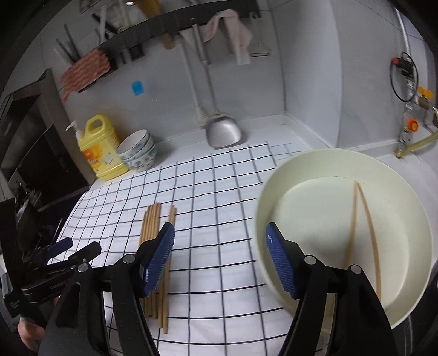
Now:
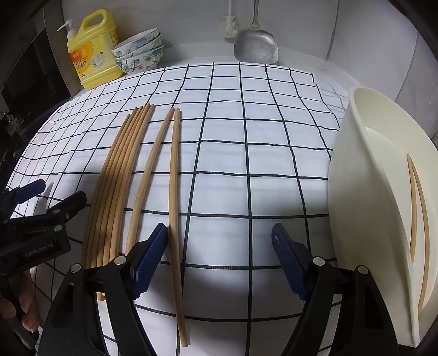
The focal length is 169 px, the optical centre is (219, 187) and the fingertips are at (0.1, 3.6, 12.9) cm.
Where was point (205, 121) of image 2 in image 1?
[192, 213]
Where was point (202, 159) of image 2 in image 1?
[193, 239]
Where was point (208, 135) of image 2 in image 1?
[195, 224]
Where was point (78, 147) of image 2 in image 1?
[115, 234]
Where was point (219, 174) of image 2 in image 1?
[203, 246]
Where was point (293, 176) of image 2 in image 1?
[245, 239]
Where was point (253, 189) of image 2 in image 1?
[222, 252]
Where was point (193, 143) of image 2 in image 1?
[187, 230]
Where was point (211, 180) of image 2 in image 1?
[198, 250]
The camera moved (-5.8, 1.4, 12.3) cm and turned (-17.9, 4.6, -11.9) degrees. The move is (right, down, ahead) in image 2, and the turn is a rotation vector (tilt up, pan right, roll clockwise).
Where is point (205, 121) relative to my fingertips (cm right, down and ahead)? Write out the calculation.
Same point in image 1: (192, 213)
Lens distortion: too large to triangulate
Estimated depth: about 18.2 cm
Right of the camera: about -1.7 cm
Down from the camera: about -7.5 cm
From the fingertips = (right, down, depth) - fingertips = (-1.7, -7.5, 18.2) - (0.1, 3.6, 12.9) = (-1.8, -11.1, 5.3) cm
Between the fingers? no
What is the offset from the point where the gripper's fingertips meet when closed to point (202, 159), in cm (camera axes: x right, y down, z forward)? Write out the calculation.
Same point in image 1: (193, 239)
Lens distortion: too large to triangulate
Estimated depth: about 15.4 cm
Right of the camera = (x - centre x) * depth / focal length = (202 - 219) * 15.4 / 169 = -1.5 cm
Down from the camera = (y - centre y) * depth / focal length = (159 - 187) * 15.4 / 169 = -2.6 cm
From the fingertips = (right, down, depth) - fingertips = (-1.5, -2.6, 15.4) - (0.1, 3.6, 12.9) = (-1.6, -6.2, 2.5) cm
Between the fingers? no
